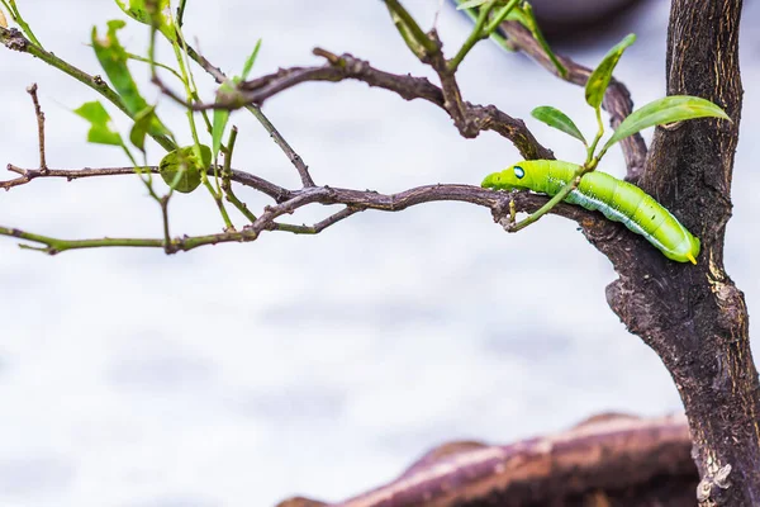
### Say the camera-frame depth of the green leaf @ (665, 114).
approx. 41cm

